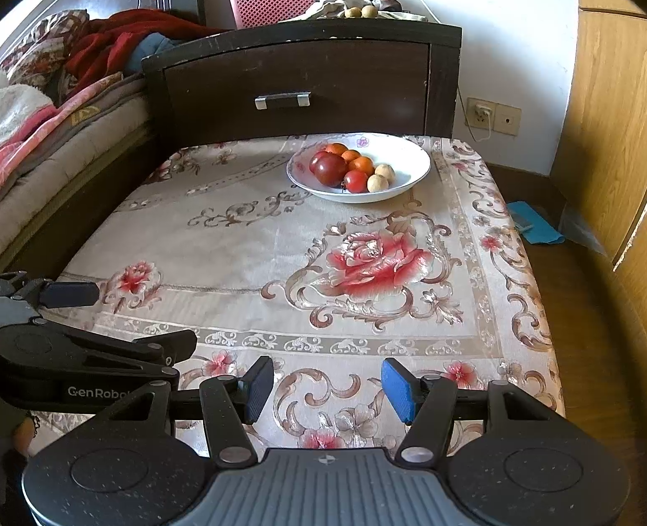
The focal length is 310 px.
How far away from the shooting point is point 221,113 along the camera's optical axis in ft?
1.610

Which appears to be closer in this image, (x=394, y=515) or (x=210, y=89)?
(x=394, y=515)

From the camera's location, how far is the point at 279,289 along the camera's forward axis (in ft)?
0.926

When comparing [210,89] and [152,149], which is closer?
[210,89]

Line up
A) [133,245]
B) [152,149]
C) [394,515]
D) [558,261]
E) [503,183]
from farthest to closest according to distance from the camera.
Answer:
[503,183]
[558,261]
[152,149]
[133,245]
[394,515]

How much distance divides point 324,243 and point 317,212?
6.0cm

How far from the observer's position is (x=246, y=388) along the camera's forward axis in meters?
0.091

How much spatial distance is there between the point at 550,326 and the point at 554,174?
0.537 metres

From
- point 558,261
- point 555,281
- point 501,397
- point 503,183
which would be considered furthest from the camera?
point 503,183

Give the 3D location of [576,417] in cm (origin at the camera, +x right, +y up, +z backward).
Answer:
(46.0, -26.7, -36.5)

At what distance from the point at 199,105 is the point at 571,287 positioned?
2.982 ft

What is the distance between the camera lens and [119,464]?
42 millimetres

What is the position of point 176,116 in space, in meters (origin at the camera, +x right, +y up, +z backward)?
(-0.281, 0.288, -0.500)

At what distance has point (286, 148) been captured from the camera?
0.493 metres

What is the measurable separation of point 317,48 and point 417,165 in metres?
0.243

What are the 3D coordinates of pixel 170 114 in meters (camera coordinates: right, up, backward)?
(-0.294, 0.292, -0.499)

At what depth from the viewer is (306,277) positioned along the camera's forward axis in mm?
290

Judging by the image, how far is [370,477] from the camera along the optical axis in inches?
1.86

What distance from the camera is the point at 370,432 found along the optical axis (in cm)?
17.9

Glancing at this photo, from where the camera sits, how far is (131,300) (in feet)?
0.943

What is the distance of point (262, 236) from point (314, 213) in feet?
0.218

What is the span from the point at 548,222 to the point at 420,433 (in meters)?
1.016

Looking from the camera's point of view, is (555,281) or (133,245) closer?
(133,245)
